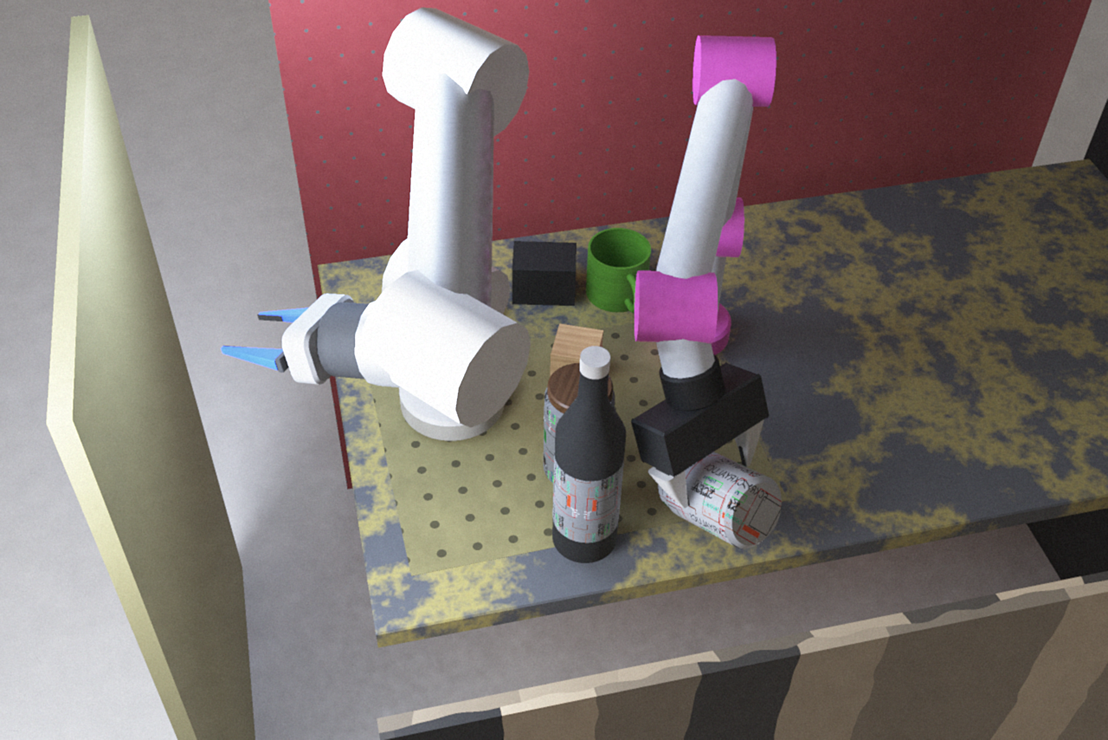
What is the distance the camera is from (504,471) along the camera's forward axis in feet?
5.024

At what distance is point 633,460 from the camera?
5.077 feet

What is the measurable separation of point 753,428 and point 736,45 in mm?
419

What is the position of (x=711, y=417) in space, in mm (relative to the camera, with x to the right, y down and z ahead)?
(170, 51, 1343)

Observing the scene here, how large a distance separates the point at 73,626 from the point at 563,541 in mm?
1156

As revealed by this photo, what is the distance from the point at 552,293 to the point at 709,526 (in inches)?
18.63

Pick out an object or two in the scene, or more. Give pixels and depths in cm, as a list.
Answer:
- bottle [589,466]: 131.4 cm
- jar [729,501]: 135.0 cm

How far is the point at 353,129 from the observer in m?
1.819

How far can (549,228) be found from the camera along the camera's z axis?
2.040 metres

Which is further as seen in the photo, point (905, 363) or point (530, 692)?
point (905, 363)

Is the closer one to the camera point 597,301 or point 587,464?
point 587,464

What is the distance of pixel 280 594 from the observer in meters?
2.222

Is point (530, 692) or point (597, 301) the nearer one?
point (530, 692)

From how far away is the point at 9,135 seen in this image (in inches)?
124.24

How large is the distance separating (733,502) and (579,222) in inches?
31.90

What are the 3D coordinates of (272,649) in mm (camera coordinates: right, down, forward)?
(-485, 480, 2145)

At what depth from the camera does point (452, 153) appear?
1.177 metres

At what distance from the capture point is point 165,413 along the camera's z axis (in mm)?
1581
